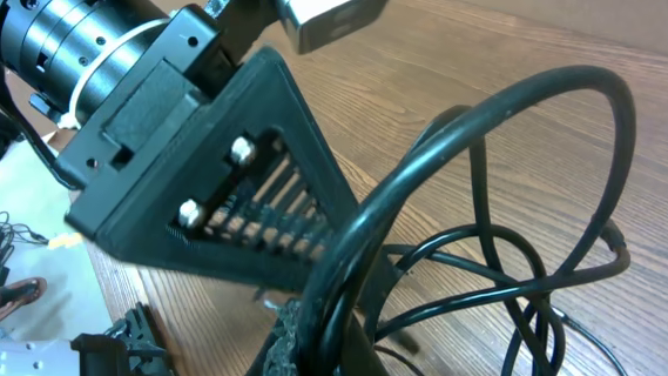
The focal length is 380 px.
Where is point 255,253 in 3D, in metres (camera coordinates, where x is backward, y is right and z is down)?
(-0.107, -0.022, 0.018)

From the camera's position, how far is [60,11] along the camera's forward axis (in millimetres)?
124

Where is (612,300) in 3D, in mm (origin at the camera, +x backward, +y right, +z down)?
(-378, 273, 110)

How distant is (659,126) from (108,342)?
0.655m

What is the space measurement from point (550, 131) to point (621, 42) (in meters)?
0.182

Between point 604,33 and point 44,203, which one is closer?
point 604,33

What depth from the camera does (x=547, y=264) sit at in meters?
0.414

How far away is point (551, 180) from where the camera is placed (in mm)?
462

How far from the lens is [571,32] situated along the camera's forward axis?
57.3cm

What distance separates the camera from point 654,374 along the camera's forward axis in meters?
0.339

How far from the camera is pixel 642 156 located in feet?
1.446

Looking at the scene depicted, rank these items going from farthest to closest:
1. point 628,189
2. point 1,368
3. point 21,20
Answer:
point 628,189 → point 1,368 → point 21,20

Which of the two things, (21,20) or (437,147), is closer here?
(437,147)

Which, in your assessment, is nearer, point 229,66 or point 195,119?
point 195,119

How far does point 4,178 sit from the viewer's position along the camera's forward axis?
2.914 m

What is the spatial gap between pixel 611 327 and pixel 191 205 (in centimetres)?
42.3

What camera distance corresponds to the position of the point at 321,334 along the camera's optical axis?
7.1cm

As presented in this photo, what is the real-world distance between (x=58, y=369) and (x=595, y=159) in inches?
23.46

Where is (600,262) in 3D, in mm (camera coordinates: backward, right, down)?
(-397, 276, 77)

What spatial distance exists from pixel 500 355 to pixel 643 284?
0.507 ft

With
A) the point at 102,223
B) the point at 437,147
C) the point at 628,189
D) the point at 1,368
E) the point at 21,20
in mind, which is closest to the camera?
the point at 437,147

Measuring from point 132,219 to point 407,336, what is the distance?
0.388 m

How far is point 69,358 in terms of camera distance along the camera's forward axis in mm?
334
